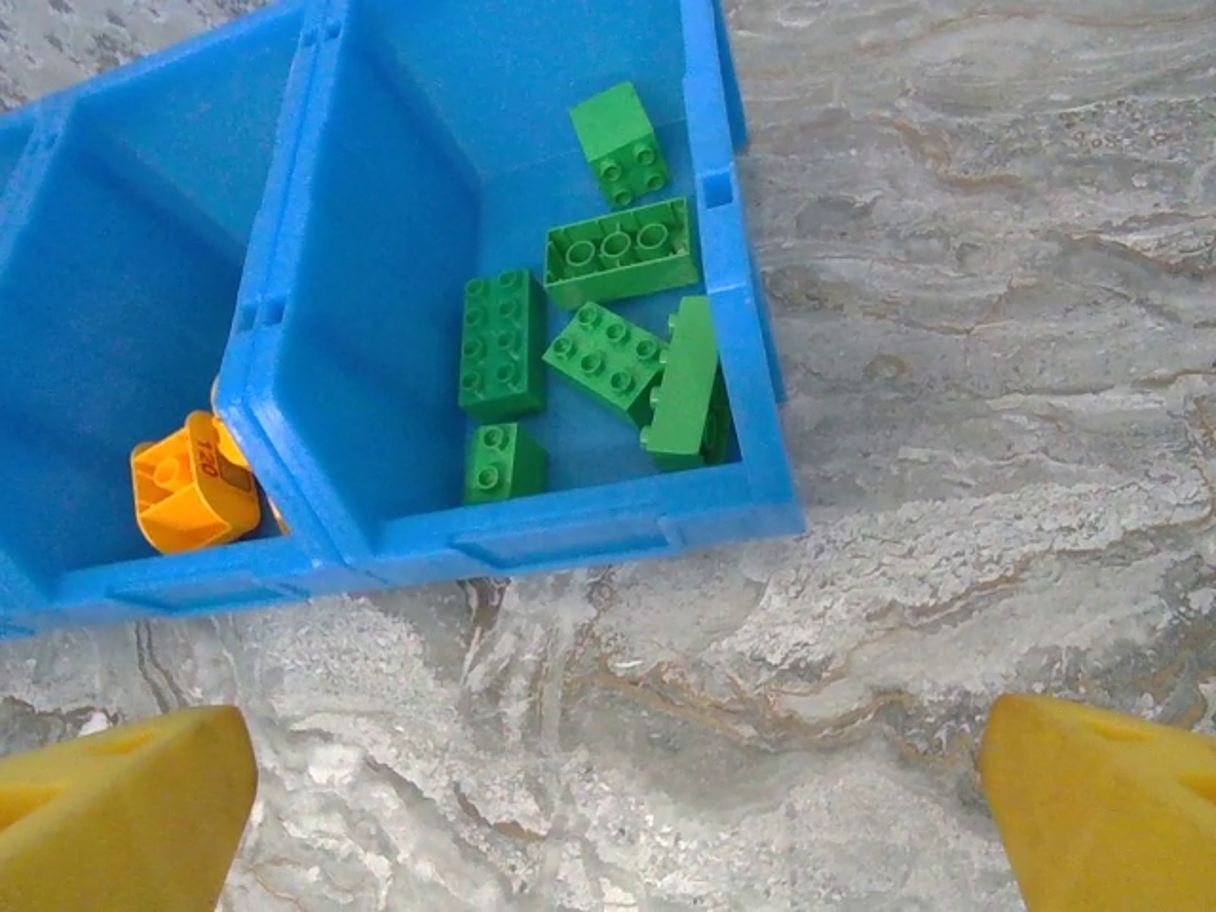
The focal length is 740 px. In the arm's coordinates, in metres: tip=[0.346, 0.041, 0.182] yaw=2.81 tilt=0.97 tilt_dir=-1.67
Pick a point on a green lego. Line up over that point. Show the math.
Green lego: at (635, 251)
Spot straight below the gripper: (789, 801)
Gap right in the image: about -0.033 m
Gap up in the image: about 0.214 m
Image right, in the arm's axes = (cos(yaw), sin(yaw)) = (cos(2.81), sin(2.81)) = (-0.946, 0.326)
Image up, in the arm's axes = (-sin(yaw), cos(yaw)) = (-0.326, -0.946)
Move = gap right * image right + gap up * image up = -0.033 * (-0.946, 0.326) + 0.214 * (-0.326, -0.946) = (-0.039, -0.213) m
Goal = tip + move = (0.346, 0.041) + (-0.039, -0.213) = (0.307, -0.172) m
Length of the move = sqrt((-0.039)^2 + (-0.213)^2) = 0.217 m
Lined up before moving (within 0.02 m)? 0.217 >= 0.02, so no
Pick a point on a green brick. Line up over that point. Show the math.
Green brick: at (504, 304)
Spot straight below the gripper: (789, 801)
Gap right in the image: about -0.090 m
Gap up in the image: about 0.195 m
Image right, in the arm's axes = (cos(yaw), sin(yaw)) = (cos(2.81), sin(2.81)) = (-0.946, 0.326)
Image up, in the arm's axes = (-sin(yaw), cos(yaw)) = (-0.326, -0.946)
Move = gap right * image right + gap up * image up = -0.090 * (-0.946, 0.326) + 0.195 * (-0.326, -0.946) = (0.022, -0.214) m
Goal = tip + move = (0.346, 0.041) + (0.022, -0.214) = (0.368, -0.173) m
Length of the move = sqrt(0.022^2 + (-0.214)^2) = 0.215 m
Lined up before moving (within 0.02 m)? 0.215 >= 0.02, so no
